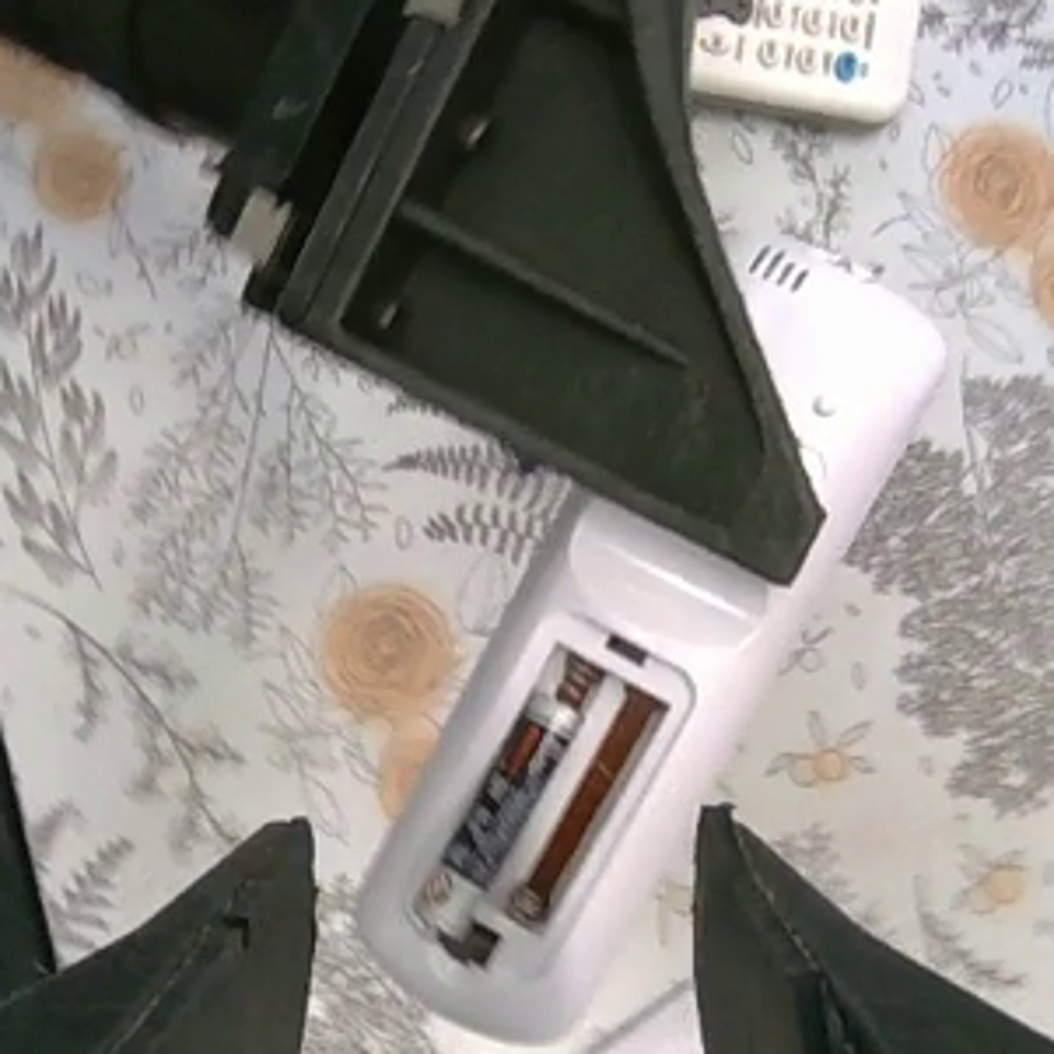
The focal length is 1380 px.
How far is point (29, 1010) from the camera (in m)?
0.09
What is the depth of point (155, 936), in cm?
10.6
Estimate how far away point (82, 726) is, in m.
0.40
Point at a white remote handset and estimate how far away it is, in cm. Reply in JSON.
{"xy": [635, 653], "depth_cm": 22.2}
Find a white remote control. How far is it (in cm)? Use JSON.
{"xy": [807, 33], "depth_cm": 40.2}
